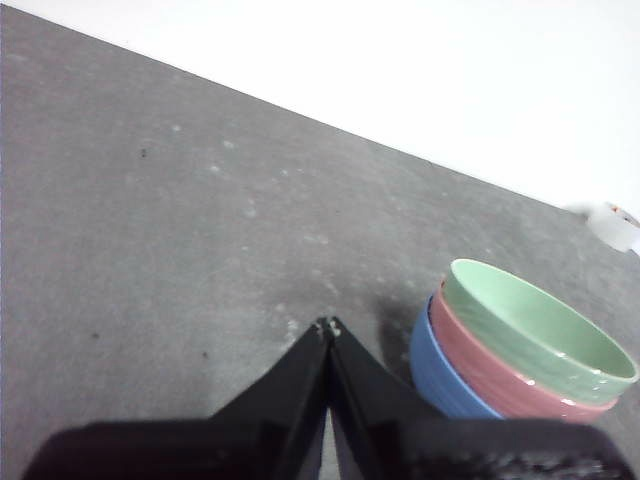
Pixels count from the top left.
Of the surface at x=545, y=366 and the surface at x=561, y=25, the one farther from the camera is the surface at x=561, y=25.
Of the surface at x=13, y=334 and the surface at x=246, y=305, the lower depth value goes to the surface at x=13, y=334.
As the crow flies, the surface at x=246, y=305 to the surface at x=266, y=176 is 24.1 centimetres.
